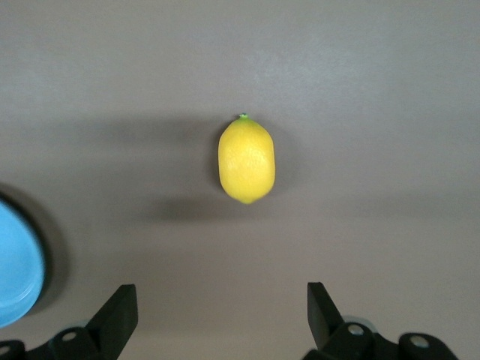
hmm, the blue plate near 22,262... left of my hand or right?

Left

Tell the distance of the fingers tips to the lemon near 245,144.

Around 147 millimeters

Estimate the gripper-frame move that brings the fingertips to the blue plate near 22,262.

Left: 265 millimeters, then down: 66 millimeters, then forward: 197 millimeters

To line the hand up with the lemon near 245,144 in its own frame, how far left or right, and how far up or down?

Right: 15 millimeters, then up: 81 millimeters

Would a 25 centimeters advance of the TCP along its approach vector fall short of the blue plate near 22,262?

No

